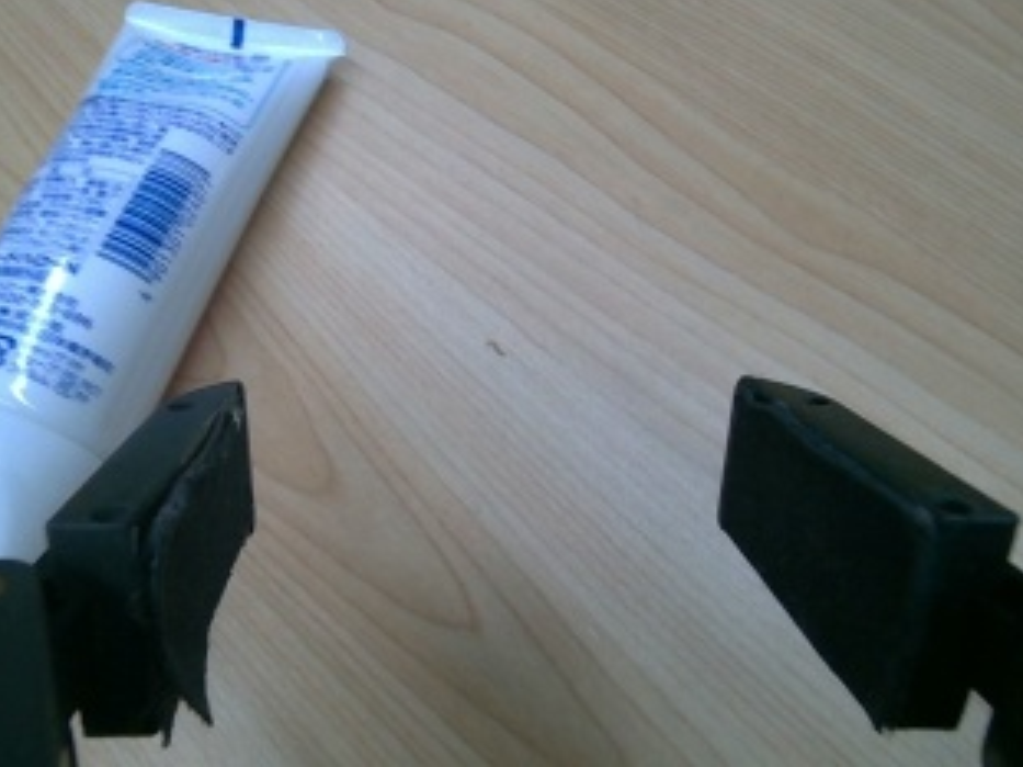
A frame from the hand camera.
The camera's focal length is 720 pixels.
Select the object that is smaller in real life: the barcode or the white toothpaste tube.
the barcode
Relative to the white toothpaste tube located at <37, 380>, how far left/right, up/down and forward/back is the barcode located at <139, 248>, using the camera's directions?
1.1 centimetres to the right, 2.5 centimetres up, 1.7 centimetres forward
